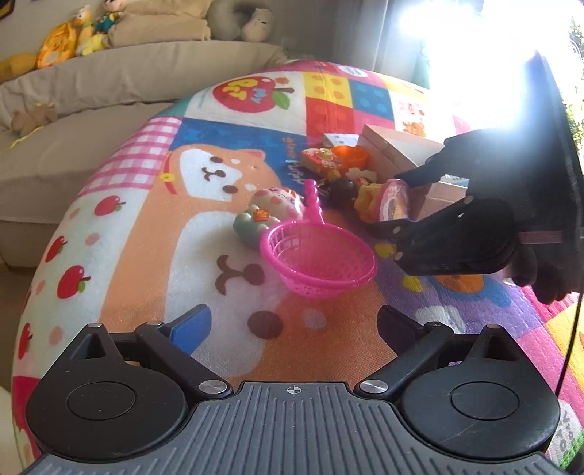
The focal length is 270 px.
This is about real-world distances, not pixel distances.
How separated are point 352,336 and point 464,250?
0.301ft

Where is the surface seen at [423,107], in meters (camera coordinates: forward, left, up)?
(0.546, -0.313, 0.320)

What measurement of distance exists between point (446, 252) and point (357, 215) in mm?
141

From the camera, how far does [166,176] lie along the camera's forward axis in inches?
10.60

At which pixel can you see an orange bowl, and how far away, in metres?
(351,155), 0.363 metres

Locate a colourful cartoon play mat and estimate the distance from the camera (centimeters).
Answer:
(204, 227), 22.7 centimeters

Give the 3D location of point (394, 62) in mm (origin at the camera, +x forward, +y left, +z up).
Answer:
(879, -411, 726)

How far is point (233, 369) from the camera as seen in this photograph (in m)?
0.137

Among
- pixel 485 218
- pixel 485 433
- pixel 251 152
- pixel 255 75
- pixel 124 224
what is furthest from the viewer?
pixel 255 75

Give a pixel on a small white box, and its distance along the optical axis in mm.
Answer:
[340,140], 420 mm

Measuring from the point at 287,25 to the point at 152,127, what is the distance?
44.95 inches

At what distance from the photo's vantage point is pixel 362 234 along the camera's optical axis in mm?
264

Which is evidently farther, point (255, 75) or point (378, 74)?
point (378, 74)

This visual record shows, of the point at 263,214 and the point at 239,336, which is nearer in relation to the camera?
the point at 239,336

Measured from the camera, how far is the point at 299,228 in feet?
0.689

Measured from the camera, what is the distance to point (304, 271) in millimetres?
207

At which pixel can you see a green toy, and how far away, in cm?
(248, 227), 20.8 cm

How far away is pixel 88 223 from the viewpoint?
192 mm

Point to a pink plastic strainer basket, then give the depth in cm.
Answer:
[321, 259], 20.8 cm

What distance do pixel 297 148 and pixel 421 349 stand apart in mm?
373

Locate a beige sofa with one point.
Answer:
(73, 121)

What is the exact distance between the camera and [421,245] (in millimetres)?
170

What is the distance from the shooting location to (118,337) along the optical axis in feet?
0.270
